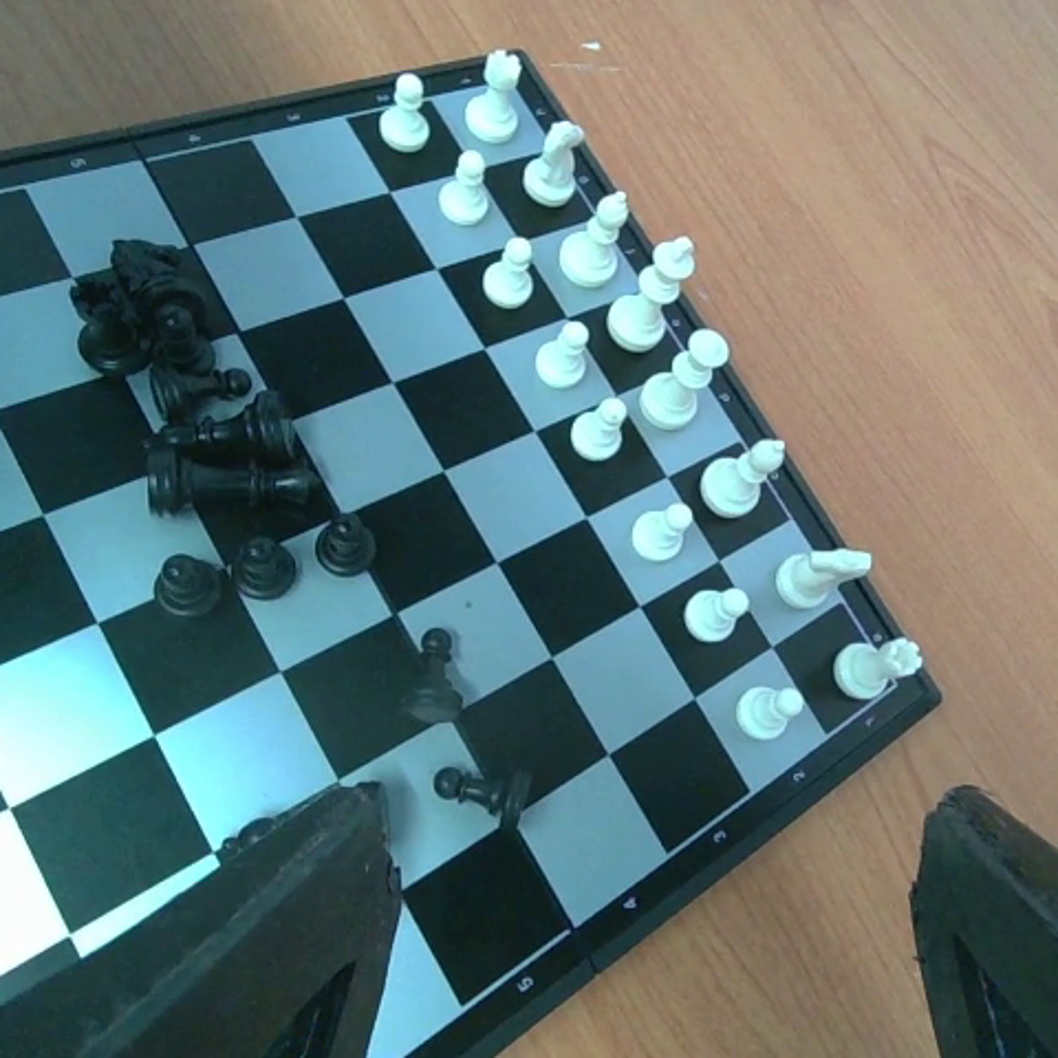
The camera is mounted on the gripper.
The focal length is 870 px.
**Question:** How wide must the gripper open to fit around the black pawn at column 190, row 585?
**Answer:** 1.6cm

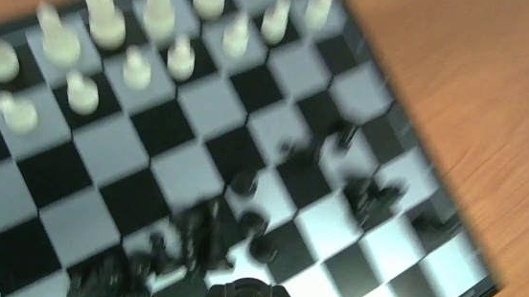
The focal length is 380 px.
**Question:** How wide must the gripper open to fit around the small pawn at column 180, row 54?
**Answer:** 1.5cm

